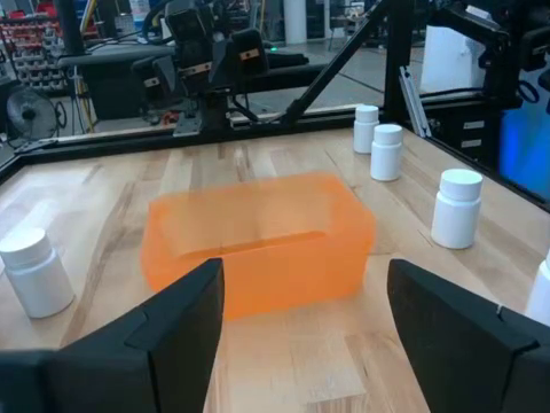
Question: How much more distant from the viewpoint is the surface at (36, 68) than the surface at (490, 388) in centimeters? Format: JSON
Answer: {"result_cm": 333.1}

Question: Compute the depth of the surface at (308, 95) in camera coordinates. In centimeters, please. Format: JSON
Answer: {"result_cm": 75.6}

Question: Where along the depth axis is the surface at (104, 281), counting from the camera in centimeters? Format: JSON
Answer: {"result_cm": 36.4}

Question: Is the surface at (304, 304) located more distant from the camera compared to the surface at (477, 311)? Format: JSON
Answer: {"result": true}

